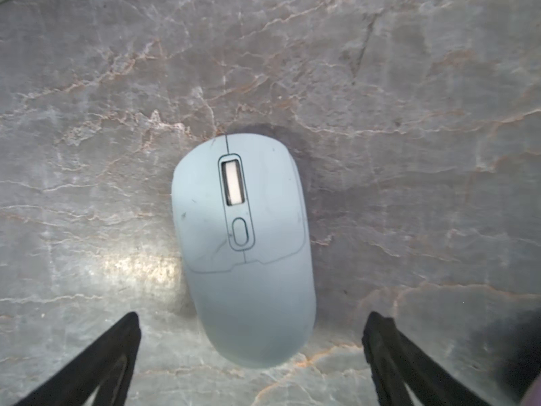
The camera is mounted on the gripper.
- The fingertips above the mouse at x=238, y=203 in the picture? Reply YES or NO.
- NO
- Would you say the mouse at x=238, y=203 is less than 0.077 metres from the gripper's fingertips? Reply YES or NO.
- YES
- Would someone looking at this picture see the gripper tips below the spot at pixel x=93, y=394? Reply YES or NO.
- NO
